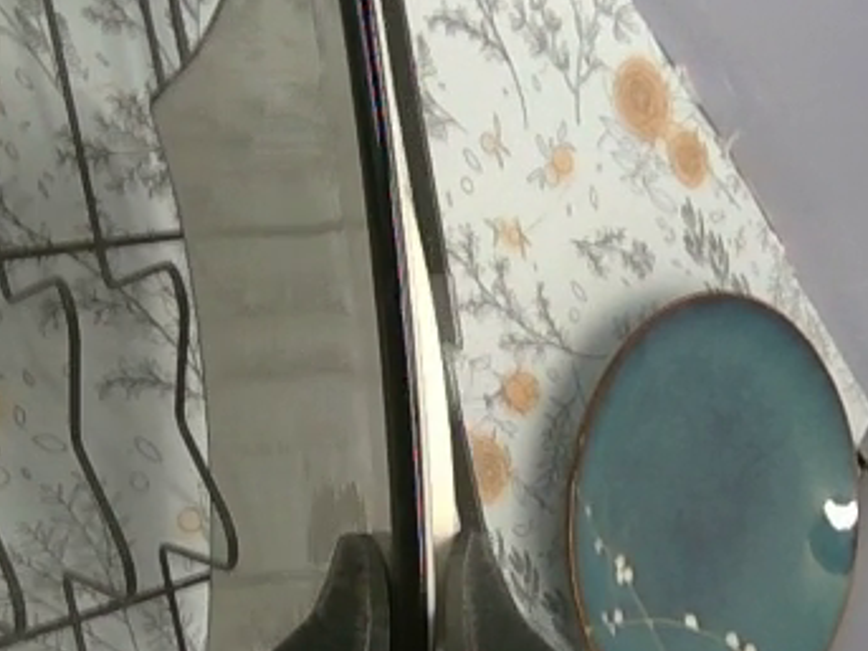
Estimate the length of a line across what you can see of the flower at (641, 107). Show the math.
Physical size: about 4.0 cm
Edge pixels: (641, 56), (641, 138)
Size in the image = 138 - 56 = 82 px
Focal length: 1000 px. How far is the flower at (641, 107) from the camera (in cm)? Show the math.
Distance = focal length * physical size / size in the image = 1000 * 4.0 / 82 = 48.8 cm
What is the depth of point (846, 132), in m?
0.490
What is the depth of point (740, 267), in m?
0.523
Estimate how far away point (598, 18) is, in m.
0.461
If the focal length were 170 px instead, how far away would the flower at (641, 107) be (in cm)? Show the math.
Distance = focal length * physical size / size in the image = 170 * 4.0 / 82 = 8.3 cm
